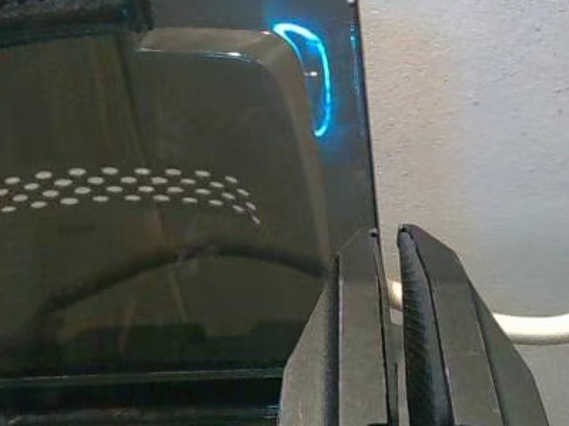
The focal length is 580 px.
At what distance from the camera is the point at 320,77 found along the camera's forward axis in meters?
0.363

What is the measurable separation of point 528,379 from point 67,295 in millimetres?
426

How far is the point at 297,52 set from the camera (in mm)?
367

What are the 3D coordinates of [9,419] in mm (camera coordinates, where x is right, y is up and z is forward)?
(-204, -153, 458)

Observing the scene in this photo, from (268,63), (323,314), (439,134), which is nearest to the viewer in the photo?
(323,314)

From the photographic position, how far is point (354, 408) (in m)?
0.073

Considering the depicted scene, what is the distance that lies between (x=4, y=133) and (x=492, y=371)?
431mm

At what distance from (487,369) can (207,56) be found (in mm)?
341

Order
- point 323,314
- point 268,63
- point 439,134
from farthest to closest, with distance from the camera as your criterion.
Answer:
point 439,134 > point 268,63 > point 323,314

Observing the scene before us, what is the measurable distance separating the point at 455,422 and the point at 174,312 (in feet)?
1.250

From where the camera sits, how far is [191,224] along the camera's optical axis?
16.25 inches

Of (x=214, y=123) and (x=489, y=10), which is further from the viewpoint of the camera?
(x=489, y=10)

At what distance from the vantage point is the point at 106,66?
1.314ft

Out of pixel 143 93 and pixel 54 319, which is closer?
pixel 143 93

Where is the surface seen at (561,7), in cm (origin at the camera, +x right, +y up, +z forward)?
(25.0, 18.6, 49.2)

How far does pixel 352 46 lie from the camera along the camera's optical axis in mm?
357

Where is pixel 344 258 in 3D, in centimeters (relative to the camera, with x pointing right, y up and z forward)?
(1.0, -0.8, 9.7)

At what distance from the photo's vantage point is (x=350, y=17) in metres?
0.356

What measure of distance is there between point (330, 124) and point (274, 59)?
5.7 cm

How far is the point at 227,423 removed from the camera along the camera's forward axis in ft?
1.342

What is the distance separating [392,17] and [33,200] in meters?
0.345

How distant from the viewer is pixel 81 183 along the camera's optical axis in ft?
1.401

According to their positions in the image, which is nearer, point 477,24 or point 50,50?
point 50,50
